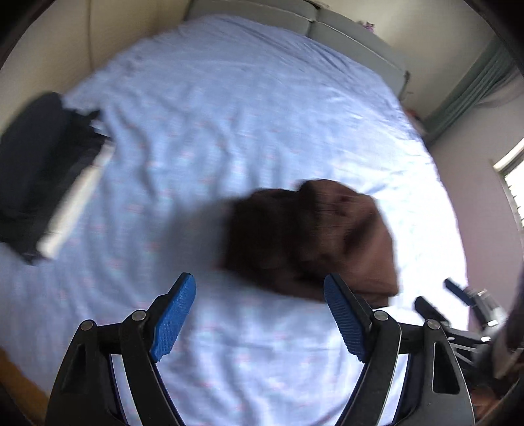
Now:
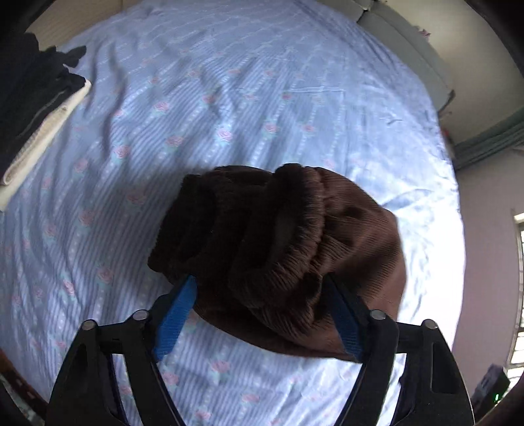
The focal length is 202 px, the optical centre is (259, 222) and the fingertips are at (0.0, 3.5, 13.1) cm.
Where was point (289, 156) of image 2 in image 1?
[289, 175]
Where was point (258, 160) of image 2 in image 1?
[269, 183]
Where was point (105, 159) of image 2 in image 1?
[155, 201]
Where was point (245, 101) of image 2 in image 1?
[247, 141]
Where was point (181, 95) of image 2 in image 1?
[198, 144]
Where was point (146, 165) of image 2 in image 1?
[192, 201]
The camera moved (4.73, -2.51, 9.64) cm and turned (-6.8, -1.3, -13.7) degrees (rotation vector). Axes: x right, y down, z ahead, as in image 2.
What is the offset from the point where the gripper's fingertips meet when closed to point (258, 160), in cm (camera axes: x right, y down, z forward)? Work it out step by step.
Match in image 1: (269, 183)
Lens distortion: small
Corrected for the turn = (269, 183) rotated by (6.8, 1.3, 13.7) degrees = (286, 162)
Disparity in x = 286 - 258 = 28 px
Pixels from centre = 286 - 259 = 27 px
Depth = (focal length · move right - pixels from centre · move ahead) / disparity = (202 · 4.73 - 27 · 9.64) / 28 = (955.46 - 260.28) / 28 = 695.18 / 28 = 24.8 cm
Right of the camera ≈ -0.1 cm
Down from the camera ≈ -7.9 cm
Offset = (right, down, depth) - fingertips = (-0.1, -7.9, 24.8) - (0.0, 3.5, 13.1) = (-0.1, -11.4, 11.7) cm
Between the fingers? no
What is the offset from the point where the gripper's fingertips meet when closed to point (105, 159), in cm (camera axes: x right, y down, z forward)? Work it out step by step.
Match in image 1: (155, 201)
Lens distortion: too large to triangulate
Depth ≈ 18.2 cm
Right of the camera ≈ -18.5 cm
Down from the camera ≈ -7.6 cm
Offset = (right, down, depth) - fingertips = (-18.5, -7.6, 18.2) - (0.0, 3.5, 13.1) = (-18.5, -11.1, 5.1) cm
Between the fingers? no
